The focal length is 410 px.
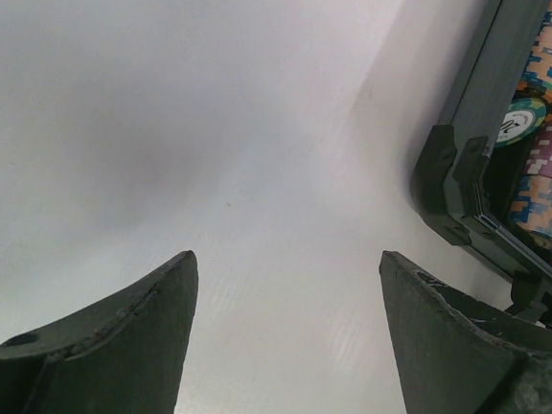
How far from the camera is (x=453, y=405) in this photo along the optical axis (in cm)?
8.2

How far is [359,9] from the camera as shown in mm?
212

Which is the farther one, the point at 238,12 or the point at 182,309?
the point at 238,12

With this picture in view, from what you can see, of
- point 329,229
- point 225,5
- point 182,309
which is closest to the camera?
point 182,309

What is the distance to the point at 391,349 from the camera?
0.23 m

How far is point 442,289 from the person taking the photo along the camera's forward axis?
0.336 ft

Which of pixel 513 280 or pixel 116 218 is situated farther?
pixel 513 280

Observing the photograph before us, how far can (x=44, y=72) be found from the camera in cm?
15.2

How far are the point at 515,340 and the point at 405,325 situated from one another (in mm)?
49

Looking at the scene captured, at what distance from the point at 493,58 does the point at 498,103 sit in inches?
1.39

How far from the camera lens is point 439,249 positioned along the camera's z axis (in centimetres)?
24.2

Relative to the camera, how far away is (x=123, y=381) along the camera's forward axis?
8.5 centimetres

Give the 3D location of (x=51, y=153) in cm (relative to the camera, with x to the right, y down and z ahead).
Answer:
(-8.2, -1.9, 15.3)

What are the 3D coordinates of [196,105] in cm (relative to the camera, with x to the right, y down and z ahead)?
(-3.3, -4.3, 17.7)

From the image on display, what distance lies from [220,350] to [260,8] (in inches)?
6.12

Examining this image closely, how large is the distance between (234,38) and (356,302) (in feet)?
0.47

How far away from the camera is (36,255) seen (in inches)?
5.99

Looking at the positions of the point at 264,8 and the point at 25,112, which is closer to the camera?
the point at 25,112

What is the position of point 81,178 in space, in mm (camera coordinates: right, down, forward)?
(-73, -11, 158)

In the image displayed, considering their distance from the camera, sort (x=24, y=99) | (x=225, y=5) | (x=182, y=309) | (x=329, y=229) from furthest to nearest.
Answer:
(x=329, y=229), (x=225, y=5), (x=24, y=99), (x=182, y=309)

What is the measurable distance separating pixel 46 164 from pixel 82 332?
0.10 meters

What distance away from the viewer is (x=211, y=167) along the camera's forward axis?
7.09 inches

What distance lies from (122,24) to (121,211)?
0.07 metres
